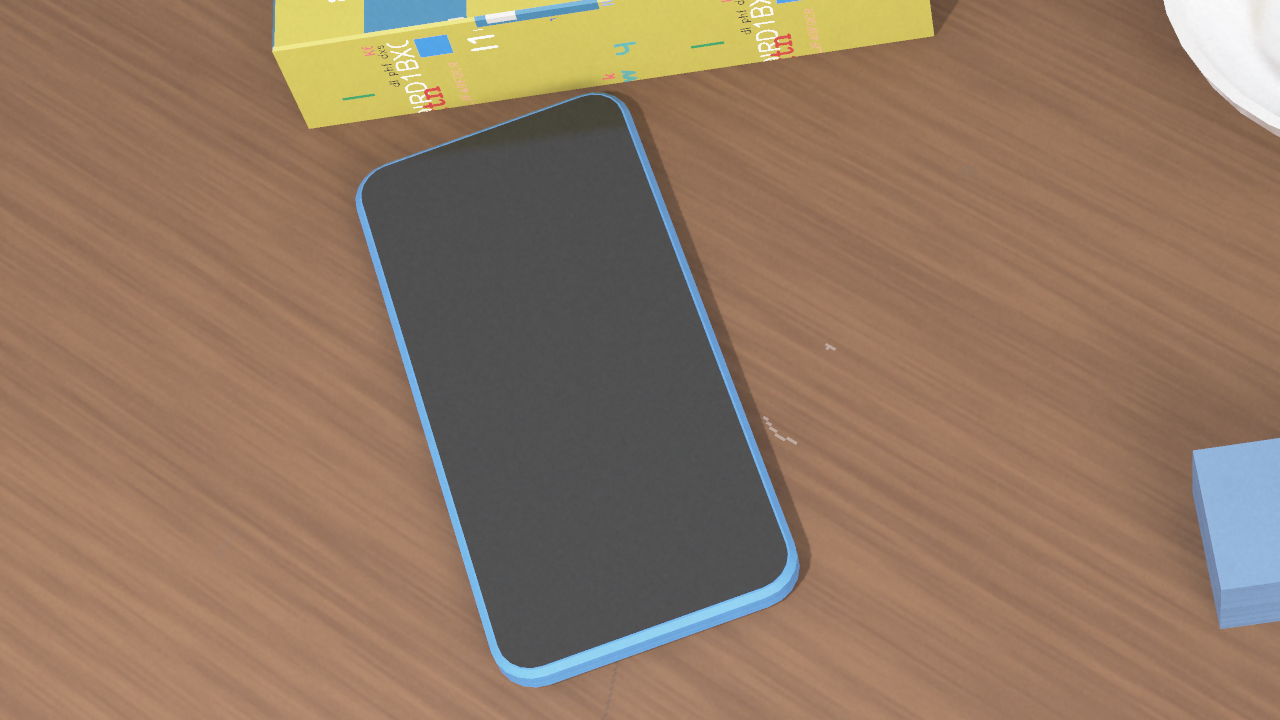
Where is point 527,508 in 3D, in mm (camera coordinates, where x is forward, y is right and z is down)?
(649, -27, 36)

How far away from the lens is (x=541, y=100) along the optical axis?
720mm

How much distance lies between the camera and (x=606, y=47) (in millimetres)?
705

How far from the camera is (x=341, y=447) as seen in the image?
2.220 ft

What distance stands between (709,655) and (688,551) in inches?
0.98

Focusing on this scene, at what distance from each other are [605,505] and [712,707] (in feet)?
0.184

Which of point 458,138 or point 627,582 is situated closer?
point 627,582

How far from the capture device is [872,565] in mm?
635

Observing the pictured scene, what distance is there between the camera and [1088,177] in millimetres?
679

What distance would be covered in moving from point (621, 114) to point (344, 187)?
0.077 m

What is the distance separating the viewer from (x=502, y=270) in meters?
0.685

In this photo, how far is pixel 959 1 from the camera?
28.08 inches

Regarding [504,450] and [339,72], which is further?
[339,72]

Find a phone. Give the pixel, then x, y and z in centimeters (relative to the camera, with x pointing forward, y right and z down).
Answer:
[572, 392], at (66.4, -1.6, 0.8)

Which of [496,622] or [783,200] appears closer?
[496,622]

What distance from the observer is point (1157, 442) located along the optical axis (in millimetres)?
639

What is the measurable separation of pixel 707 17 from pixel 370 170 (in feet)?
0.324

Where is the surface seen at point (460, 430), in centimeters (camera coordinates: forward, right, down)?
(66.4, -4.4, 1.7)
